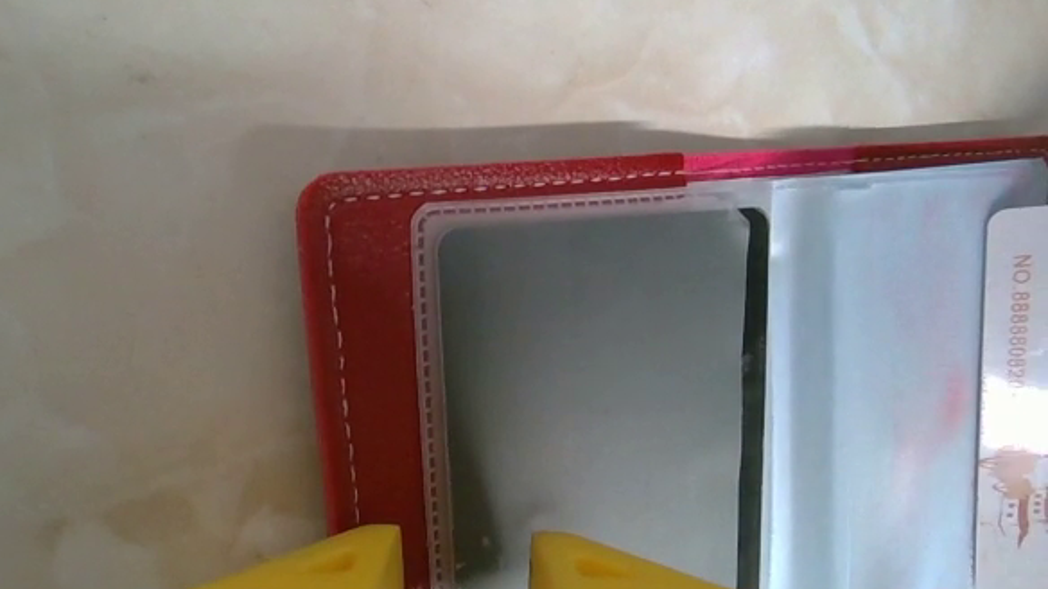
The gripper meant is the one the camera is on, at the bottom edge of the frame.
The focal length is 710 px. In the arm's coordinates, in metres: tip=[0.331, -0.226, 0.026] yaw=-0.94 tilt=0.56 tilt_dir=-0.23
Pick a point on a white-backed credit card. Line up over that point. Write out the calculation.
White-backed credit card: pixel (1016, 408)
Going straight down, the gripper lands at: (454, 550)
Offset right in the image ≈ 0.118 m
Offset up in the image ≈ 0.010 m
Image right, in the arm's axes = (cos(yaw), sin(yaw)) = (cos(-0.94), sin(-0.94)) = (0.590, -0.808)
Image up, in the arm's axes = (-sin(yaw), cos(yaw)) = (0.808, 0.590)
Move = offset right × image right + offset up × image up = 0.118 × (0.590, -0.808) + 0.010 × (0.808, 0.590) = (0.078, -0.089) m
New position = tip + move = (0.331, -0.226) + (0.078, -0.089) = (0.409, -0.315) m
Distance to move = √(0.078² + (-0.089)²) = 0.118 m
Lined up before the move (within 0.02 m)? 0.118 ≥ 0.02, so no
